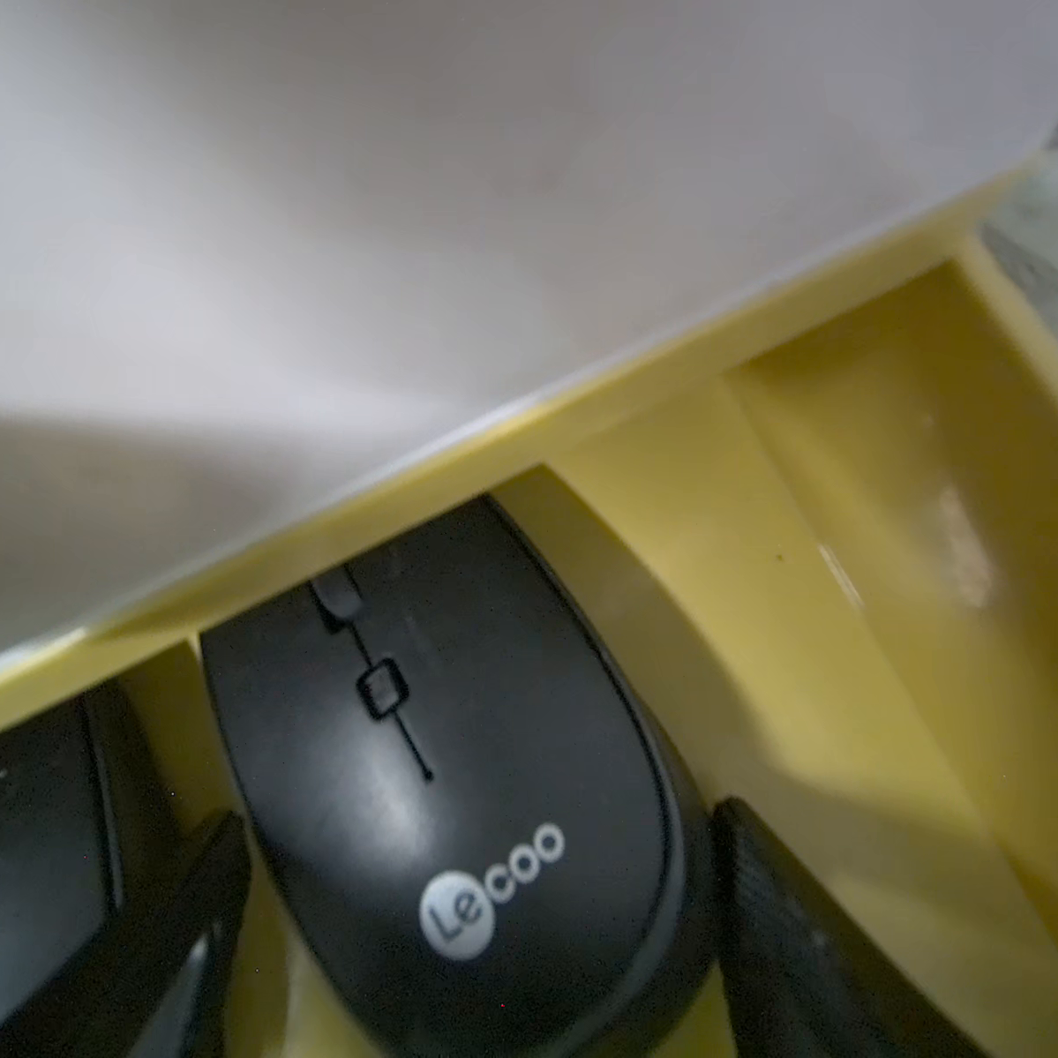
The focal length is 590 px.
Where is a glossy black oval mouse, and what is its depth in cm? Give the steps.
Location: (476, 806)
Opposite edges: (288, 909), (656, 726)
Apparent size = sqrt((656 - 288)^2 + (909 - 726)^2) = 411 px
Real size: about 5.8 cm
Depth = focal length * real size / apparent size = 590 * 5.8 / 411 = 8.3 cm
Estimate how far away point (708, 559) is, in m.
0.113
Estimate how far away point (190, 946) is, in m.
0.075
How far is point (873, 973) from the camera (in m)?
0.065
